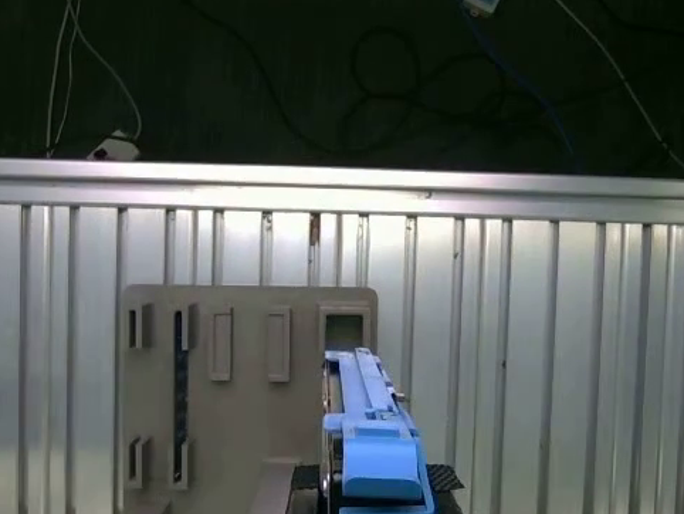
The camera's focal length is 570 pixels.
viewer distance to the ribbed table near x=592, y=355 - 47.1 cm
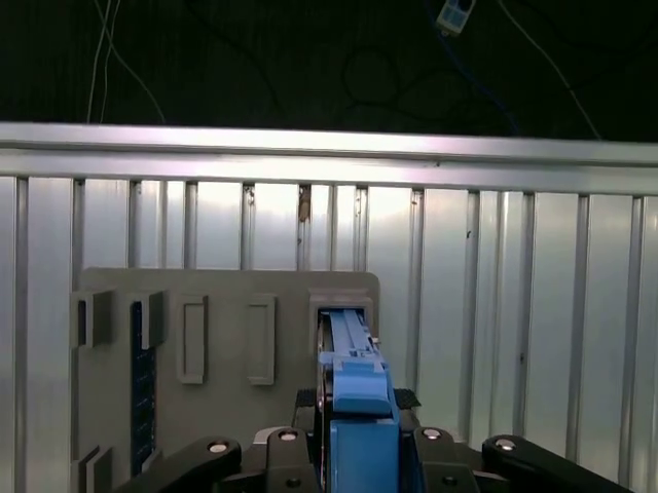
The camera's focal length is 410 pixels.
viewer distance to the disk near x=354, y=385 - 12.7 cm
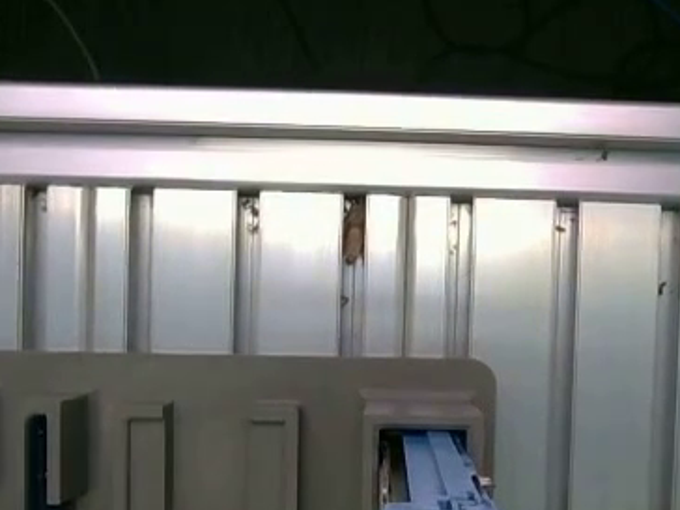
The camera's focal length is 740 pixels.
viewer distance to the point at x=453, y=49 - 111.1 cm
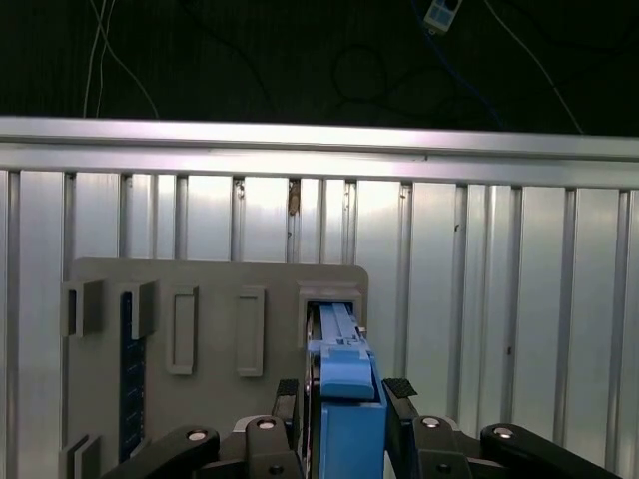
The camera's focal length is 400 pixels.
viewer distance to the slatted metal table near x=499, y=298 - 28.5 cm
